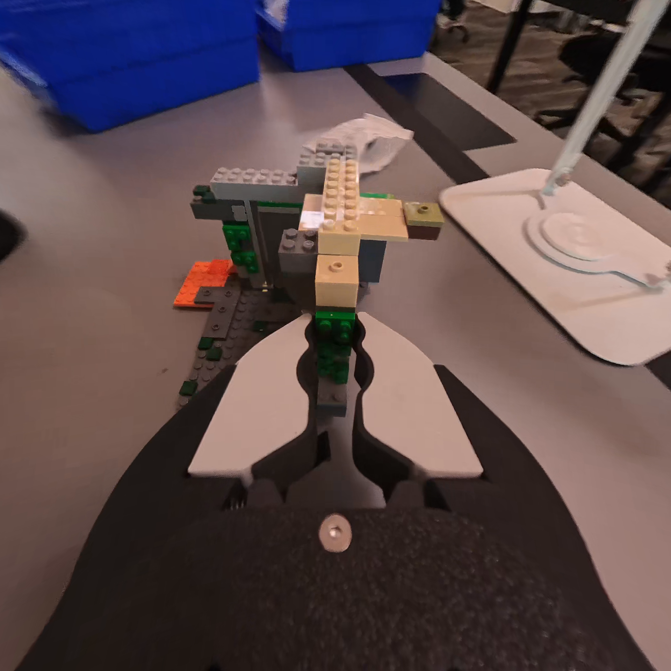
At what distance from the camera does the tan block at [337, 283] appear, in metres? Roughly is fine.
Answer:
Depth: 0.11 m.
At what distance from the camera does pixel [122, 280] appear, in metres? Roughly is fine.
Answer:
Depth: 0.23 m.
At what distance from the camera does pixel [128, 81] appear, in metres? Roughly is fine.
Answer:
Depth: 0.34 m.
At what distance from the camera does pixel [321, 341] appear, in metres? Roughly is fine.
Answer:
Depth: 0.13 m.
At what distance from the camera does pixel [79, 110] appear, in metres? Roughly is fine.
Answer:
Depth: 0.32 m.
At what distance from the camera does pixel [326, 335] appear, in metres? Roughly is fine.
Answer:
Depth: 0.12 m.
